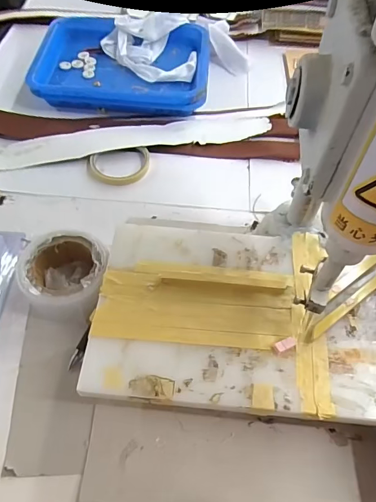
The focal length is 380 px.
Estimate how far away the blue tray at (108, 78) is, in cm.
66.0
